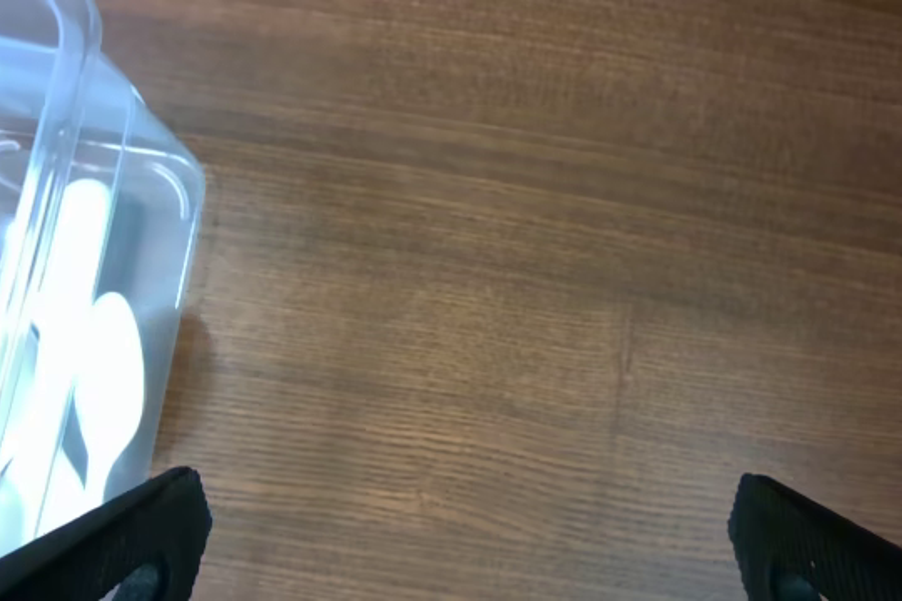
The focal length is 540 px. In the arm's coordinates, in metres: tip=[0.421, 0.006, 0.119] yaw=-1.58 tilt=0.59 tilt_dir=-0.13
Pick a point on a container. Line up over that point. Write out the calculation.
Container: pixel (17, 236)
Spot straight below the gripper: (443, 433)
Offset right in the image ≈ -0.106 m
Offset up in the image ≈ 0.054 m
Image right, in the arm's axes = (cos(yaw), sin(yaw)) = (cos(-1.58), sin(-1.58)) = (-0.009, -1.000)
Image up, in the arm's axes = (-sin(yaw), cos(yaw)) = (1.000, -0.009)
Move = offset right × image right + offset up × image up = -0.106 × (-0.009, -1.000) + 0.054 × (1.000, -0.009) = (0.055, 0.106) m
Target = tip + move = (0.421, 0.006) + (0.055, 0.106) = (0.476, 0.112) m
Length of the move = √(0.055² + 0.106²) = 0.119 m
Lined up before the move (within 0.02 m)? 0.119 ≥ 0.02, so no
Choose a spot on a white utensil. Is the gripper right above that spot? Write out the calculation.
White utensil: pixel (111, 384)
Spot straight below the gripper: (443, 433)
Offset right in the image ≈ -0.123 m
Offset up in the image ≈ 0.018 m
Image right, in the arm's axes = (cos(yaw), sin(yaw)) = (cos(-1.58), sin(-1.58)) = (-0.009, -1.000)
Image up, in the arm's axes = (-sin(yaw), cos(yaw)) = (1.000, -0.009)
Move = offset right × image right + offset up × image up = -0.123 × (-0.009, -1.000) + 0.018 × (1.000, -0.009) = (0.019, 0.123) m
Target = tip + move = (0.421, 0.006) + (0.019, 0.123) = (0.440, 0.129) m
Length of the move = √(0.019² + 0.123²) = 0.124 m
Lined up (within 0.02 m)? 0.124 ≥ 0.02, so no
